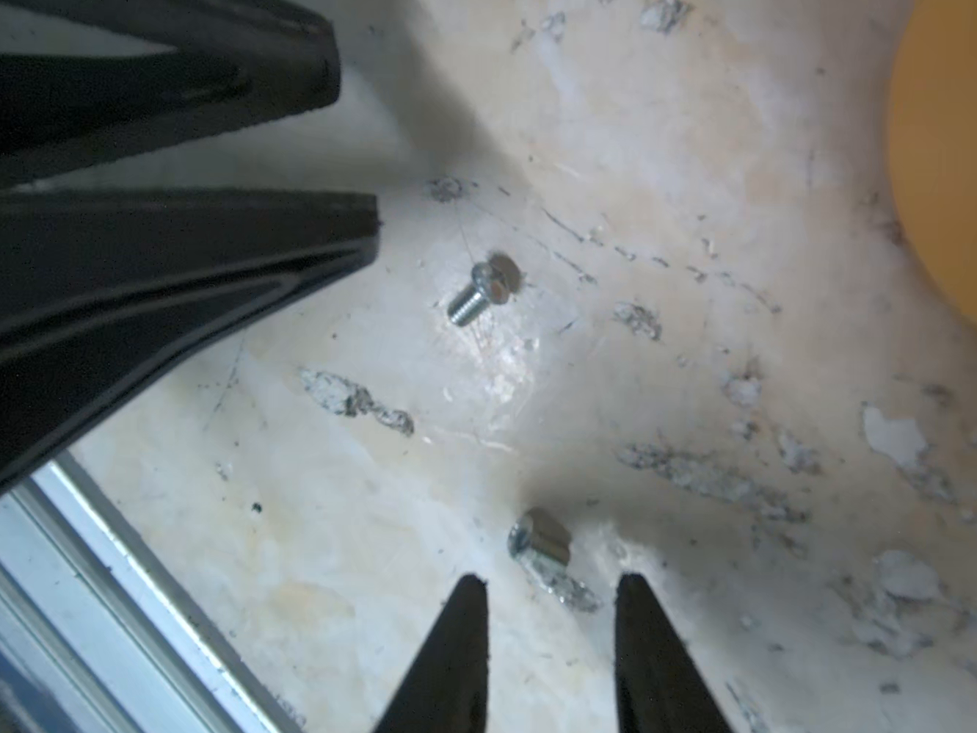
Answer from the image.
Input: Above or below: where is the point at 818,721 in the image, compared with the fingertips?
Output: Below.
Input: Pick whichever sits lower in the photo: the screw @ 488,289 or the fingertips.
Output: The fingertips.
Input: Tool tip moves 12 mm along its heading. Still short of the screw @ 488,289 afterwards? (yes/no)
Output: Yes.
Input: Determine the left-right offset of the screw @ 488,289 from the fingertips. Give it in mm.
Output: 8 mm left.
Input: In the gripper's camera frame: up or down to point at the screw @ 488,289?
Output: Up.
